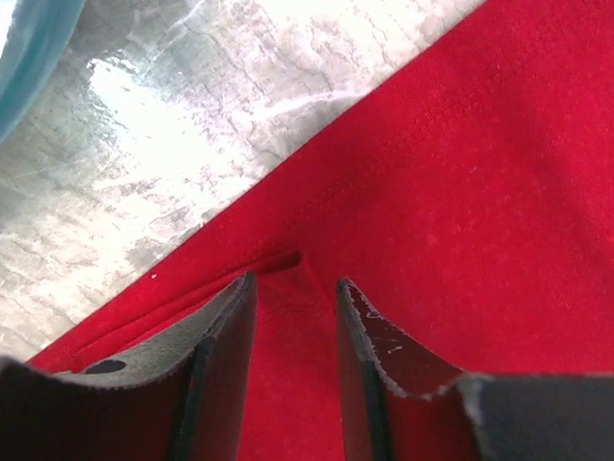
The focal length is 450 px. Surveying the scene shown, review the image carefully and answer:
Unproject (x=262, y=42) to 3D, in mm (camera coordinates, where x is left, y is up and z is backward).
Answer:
(14, 59, -141)

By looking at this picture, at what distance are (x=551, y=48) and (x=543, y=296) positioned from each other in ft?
0.303

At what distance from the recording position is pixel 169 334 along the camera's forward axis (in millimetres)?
94

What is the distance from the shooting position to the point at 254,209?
15.9cm

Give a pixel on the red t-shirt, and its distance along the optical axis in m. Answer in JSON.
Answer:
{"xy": [499, 163], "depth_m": 0.157}

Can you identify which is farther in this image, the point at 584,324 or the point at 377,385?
the point at 584,324

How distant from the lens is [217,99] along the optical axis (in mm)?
147

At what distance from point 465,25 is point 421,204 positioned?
2.34 inches

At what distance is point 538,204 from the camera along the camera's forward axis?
0.163 meters

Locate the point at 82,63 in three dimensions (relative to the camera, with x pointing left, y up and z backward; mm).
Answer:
(70, 52, -141)

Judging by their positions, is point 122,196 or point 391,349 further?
point 122,196

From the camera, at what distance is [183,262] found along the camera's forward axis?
16.6cm

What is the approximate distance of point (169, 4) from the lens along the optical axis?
0.136m

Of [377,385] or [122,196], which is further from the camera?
[122,196]

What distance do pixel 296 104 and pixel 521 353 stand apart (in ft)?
0.449

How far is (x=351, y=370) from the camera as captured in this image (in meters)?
0.091

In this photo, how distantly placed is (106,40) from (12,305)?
4.15 inches

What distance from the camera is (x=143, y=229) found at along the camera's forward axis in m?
0.162
